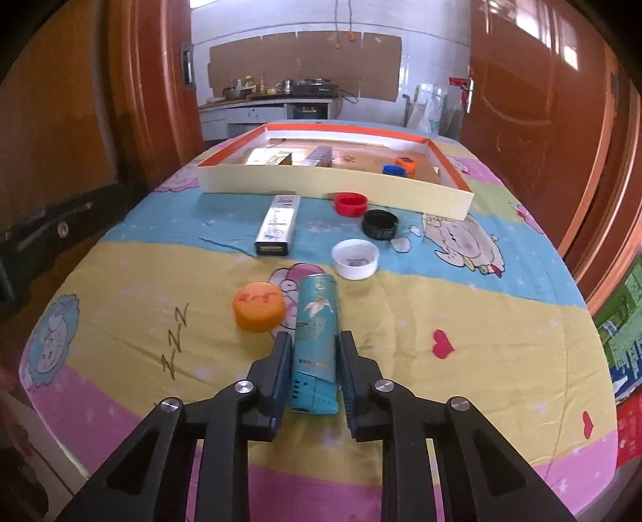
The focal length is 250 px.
Of the two, point (357, 144) and point (494, 415), the farther is point (357, 144).
The z-distance from the camera to point (458, 133) is 127.3 cm.
Point (357, 144) and point (494, 415) are 41.2 cm apart.
Seen from the camera, point (441, 141) lies at a depth of 49.4 cm.
From the camera's viewpoint, the closer of point (181, 156) and point (107, 248) is point (107, 248).
